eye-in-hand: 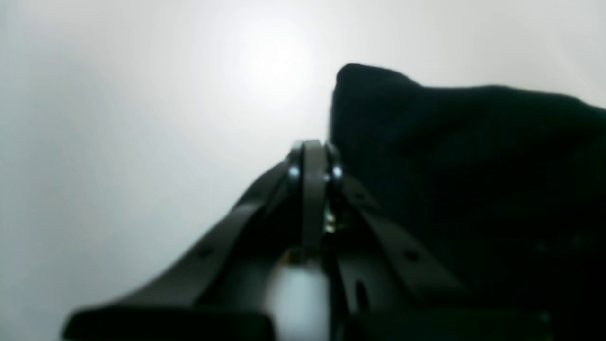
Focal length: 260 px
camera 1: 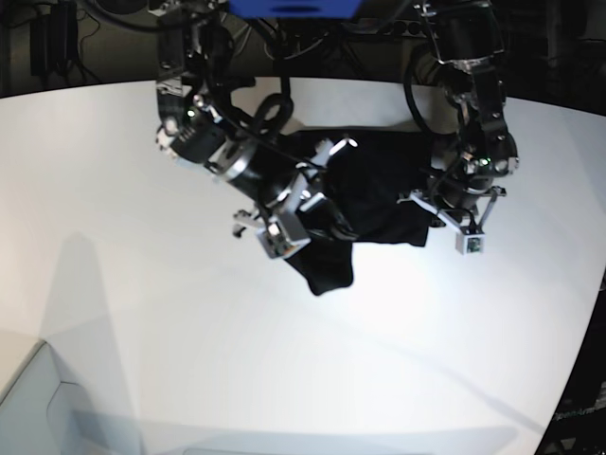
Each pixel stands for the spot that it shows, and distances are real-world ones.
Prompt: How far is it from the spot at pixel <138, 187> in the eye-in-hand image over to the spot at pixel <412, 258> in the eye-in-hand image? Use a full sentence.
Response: The spot at pixel <138, 187> in the eye-in-hand image and the spot at pixel <412, 258> in the eye-in-hand image are 115 mm apart.

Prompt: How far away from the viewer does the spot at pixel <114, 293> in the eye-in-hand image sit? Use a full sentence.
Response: The estimated depth of the spot at pixel <114, 293> in the eye-in-hand image from the camera is 111 mm.

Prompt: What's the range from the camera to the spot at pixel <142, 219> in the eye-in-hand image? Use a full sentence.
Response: From where the picture was taken, the spot at pixel <142, 219> in the eye-in-hand image is about 114 mm away.

